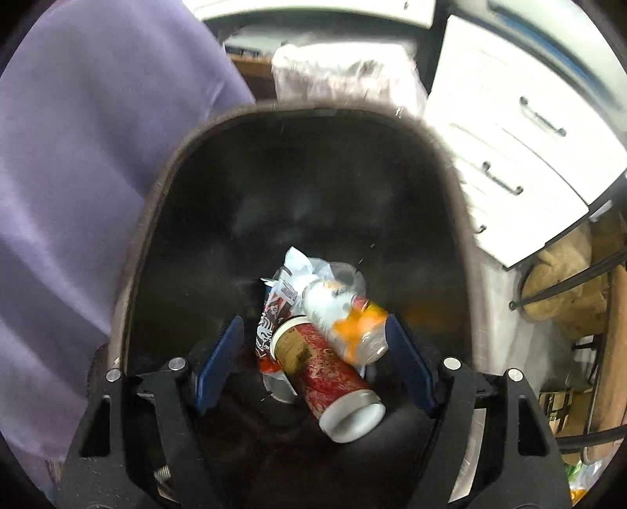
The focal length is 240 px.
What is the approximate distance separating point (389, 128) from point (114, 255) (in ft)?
0.688

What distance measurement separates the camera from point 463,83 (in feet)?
0.937

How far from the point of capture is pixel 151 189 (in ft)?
0.460

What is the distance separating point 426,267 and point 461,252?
43mm

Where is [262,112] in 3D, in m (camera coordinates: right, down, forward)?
(-0.041, -0.113, 0.168)

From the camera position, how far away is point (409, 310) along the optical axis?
17.9cm

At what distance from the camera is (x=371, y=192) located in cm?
22.3

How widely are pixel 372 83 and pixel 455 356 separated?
0.468 m

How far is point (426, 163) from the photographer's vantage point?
5.79 inches

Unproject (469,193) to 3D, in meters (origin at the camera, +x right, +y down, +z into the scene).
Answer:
(0.371, -0.143, 0.477)

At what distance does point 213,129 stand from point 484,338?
0.231m

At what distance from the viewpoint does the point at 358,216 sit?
0.264 m

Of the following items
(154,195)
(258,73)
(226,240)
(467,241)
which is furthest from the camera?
(258,73)

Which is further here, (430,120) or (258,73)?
(258,73)

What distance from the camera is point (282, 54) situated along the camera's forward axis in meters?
0.429

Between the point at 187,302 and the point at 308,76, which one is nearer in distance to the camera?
the point at 187,302

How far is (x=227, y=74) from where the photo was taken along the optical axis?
169 mm

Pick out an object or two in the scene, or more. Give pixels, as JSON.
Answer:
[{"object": "bottle", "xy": [345, 321]}, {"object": "red cup", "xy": [333, 376]}]
